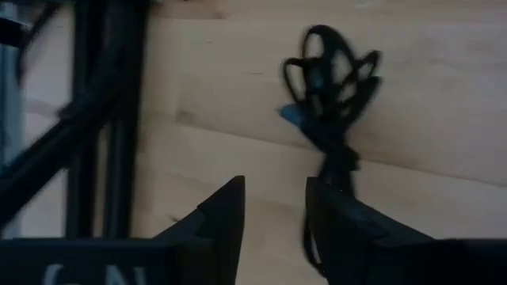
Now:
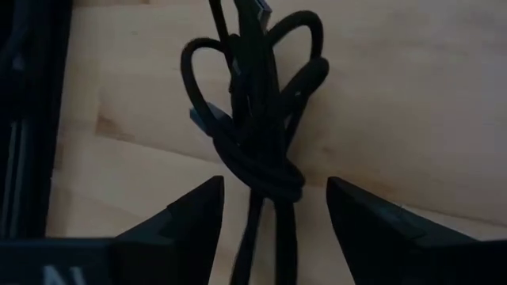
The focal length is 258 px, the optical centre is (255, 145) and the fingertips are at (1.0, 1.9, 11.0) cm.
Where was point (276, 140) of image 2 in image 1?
[343, 131]
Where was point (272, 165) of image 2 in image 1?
[340, 147]
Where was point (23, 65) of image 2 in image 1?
[118, 71]
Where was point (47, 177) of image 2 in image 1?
[134, 158]
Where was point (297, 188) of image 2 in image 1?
[353, 161]
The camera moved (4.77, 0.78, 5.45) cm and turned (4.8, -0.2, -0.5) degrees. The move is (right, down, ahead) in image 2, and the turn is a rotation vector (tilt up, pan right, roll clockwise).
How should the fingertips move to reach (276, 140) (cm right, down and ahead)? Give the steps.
In image 1: (343, 131)
Lens distortion: small
With the camera's turn undone = (343, 131) rotated by (-4.8, 0.2, 0.5) degrees = (344, 153)
Parallax in x = 344 - 276 = 68 px
Pixels from centre = 344 - 255 = 89 px
Depth = (focal length * move right - pixels from centre * move ahead) / parallax = (258 * 4.77 - 89 * 5.45) / 68 = (1230.66 - 485.05) / 68 = 745.61 / 68 = 11.0 cm
Right of the camera = (x - centre x) * depth / focal length = (276 - 255) * 11.0 / 258 = 0.9 cm
Down from the camera = (y - centre y) * depth / focal length = (140 - 145) * 11.0 / 258 = -0.2 cm
From the fingertips = (right, down, depth) - fingertips = (0.9, -0.2, 11.0) - (1.0, 1.9, 11.0) = (-0.1, -2.1, 0.0) cm
Is that point where the fingertips would close? no
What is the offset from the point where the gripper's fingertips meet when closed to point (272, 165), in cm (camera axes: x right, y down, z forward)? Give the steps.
In image 1: (340, 147)
Lens distortion: small
With the camera's turn undone = (340, 147) rotated by (-4.8, 0.2, 0.5) degrees = (341, 169)
Parallax in x = 341 - 272 = 69 px
Pixels from centre = 341 - 255 = 86 px
Depth = (focal length * move right - pixels from centre * move ahead) / parallax = (258 * 4.77 - 86 * 5.45) / 69 = (1230.66 - 468.7) / 69 = 761.96 / 69 = 11.0 cm
Right of the camera = (x - centre x) * depth / focal length = (272 - 255) * 11.0 / 258 = 0.7 cm
Down from the camera = (y - centre y) * depth / focal length = (165 - 145) * 11.0 / 258 = 0.9 cm
From the fingertips = (right, down, depth) - fingertips = (0.7, 0.9, 11.0) - (1.0, 1.9, 11.0) = (-0.3, -1.0, 0.0) cm
Is that point where the fingertips would close? yes
